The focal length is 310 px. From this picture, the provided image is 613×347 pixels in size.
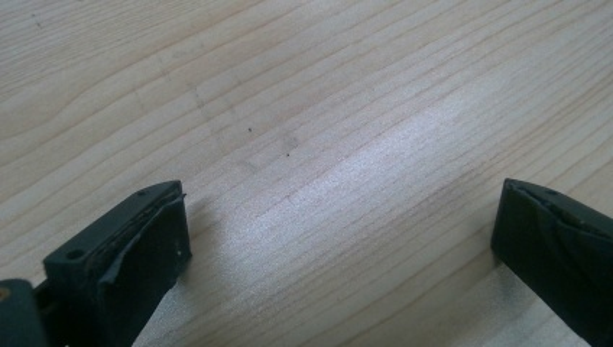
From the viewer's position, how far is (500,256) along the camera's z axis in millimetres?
93

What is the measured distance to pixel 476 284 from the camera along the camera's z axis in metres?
0.094

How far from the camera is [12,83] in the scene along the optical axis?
117 millimetres

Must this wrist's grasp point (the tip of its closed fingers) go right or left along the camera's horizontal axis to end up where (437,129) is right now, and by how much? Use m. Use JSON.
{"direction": "right", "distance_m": 0.036}

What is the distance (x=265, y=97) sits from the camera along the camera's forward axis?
0.375 feet

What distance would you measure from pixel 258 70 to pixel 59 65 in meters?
0.077

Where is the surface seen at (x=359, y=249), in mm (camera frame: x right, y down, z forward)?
(16, 24, 98)

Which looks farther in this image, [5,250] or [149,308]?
[5,250]

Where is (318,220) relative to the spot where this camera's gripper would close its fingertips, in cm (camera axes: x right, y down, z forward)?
(-0.6, 0.8, -1.3)

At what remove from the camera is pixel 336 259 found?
0.097 m

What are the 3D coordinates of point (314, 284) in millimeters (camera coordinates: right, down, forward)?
(2, 33, 95)

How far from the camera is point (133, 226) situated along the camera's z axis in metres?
0.066

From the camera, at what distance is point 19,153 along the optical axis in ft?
0.356

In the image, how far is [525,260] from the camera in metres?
0.074

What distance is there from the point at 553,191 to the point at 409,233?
3.9 centimetres

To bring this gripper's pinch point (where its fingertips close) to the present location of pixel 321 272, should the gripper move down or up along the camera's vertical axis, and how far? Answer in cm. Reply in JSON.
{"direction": "down", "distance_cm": 2.3}

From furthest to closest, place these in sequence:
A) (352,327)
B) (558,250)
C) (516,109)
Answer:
(516,109)
(352,327)
(558,250)

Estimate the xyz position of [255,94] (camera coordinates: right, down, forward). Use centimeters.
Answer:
(-1.9, -2.9, 11.5)

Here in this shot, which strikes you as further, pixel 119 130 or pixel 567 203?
pixel 119 130

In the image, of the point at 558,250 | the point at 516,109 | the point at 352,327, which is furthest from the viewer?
the point at 516,109

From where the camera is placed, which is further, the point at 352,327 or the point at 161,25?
the point at 161,25

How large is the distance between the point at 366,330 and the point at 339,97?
0.077 m

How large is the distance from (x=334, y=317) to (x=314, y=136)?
0.058 m

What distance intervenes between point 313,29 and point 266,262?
9.0 centimetres

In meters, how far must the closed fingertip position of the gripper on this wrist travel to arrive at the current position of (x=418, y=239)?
0.032

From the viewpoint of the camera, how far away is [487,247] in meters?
0.097

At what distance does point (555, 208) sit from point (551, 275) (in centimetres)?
1.4
